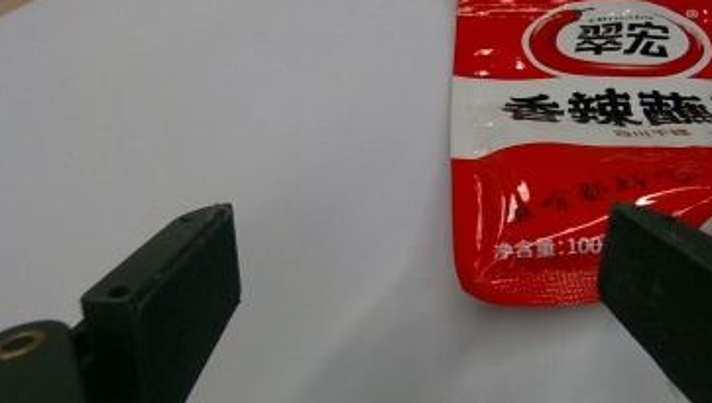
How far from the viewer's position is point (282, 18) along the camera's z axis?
263mm

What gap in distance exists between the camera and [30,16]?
31.5 cm

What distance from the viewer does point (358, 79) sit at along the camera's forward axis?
0.219 m

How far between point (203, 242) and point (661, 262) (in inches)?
3.33

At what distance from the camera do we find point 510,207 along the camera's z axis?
0.138 meters

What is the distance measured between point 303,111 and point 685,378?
0.588 feet

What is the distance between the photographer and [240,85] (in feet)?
0.758

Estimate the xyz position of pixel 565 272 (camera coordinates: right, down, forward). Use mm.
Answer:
(63, 21, 126)

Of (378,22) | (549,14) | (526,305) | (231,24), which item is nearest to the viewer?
(526,305)

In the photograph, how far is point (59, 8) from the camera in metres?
0.316

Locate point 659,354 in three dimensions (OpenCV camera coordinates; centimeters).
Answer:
(5.7, 2.9, 7.7)

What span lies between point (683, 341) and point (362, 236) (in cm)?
10.9

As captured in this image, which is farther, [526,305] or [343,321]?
[343,321]

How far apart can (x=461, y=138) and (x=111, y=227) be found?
6.10 inches

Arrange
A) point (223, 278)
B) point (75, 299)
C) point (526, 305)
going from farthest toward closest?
point (75, 299) > point (526, 305) > point (223, 278)

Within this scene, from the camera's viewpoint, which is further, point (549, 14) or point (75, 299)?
point (549, 14)

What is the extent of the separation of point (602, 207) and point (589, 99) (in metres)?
0.078

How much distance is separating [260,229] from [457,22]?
0.154 m

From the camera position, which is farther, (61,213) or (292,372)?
(61,213)

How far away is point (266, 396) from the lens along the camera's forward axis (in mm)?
137

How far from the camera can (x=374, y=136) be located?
7.65 inches

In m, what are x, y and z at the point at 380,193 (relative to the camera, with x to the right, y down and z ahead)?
(0.010, -0.003, 0.176)

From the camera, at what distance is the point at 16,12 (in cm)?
32.2
